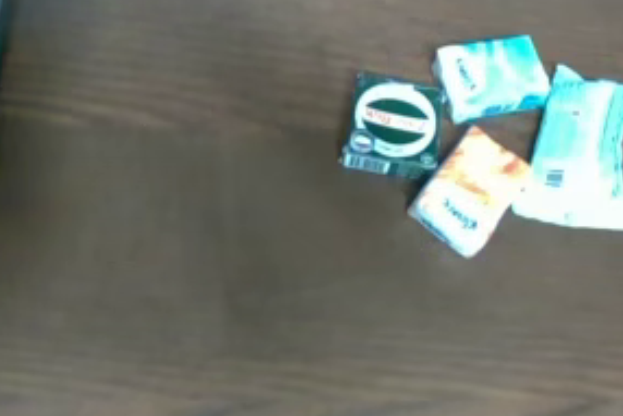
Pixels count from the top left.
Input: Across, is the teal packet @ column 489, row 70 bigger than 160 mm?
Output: No
